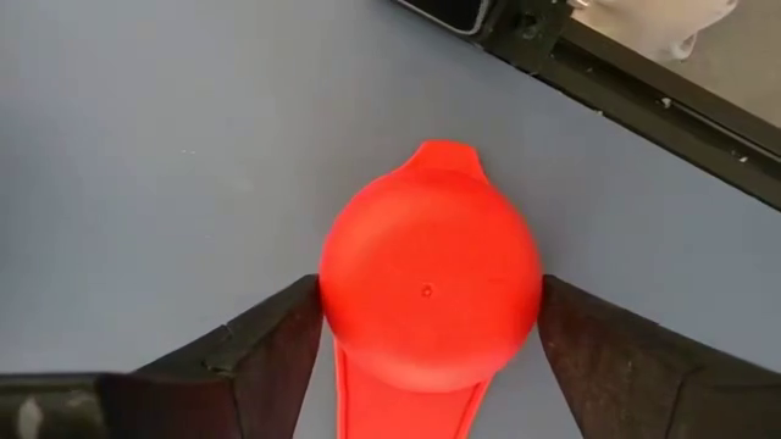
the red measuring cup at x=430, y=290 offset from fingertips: 0 centimetres to the left / 1 centimetre up / 2 centimetres back
